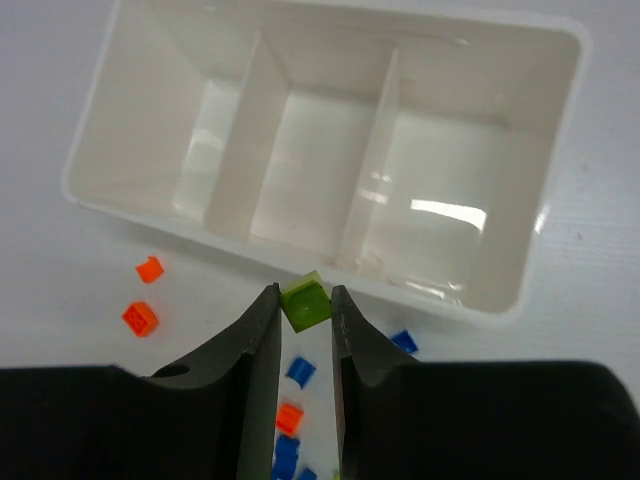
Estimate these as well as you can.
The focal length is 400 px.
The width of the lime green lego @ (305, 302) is 0.017 m.
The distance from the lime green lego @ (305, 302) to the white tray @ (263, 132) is 0.170 m.
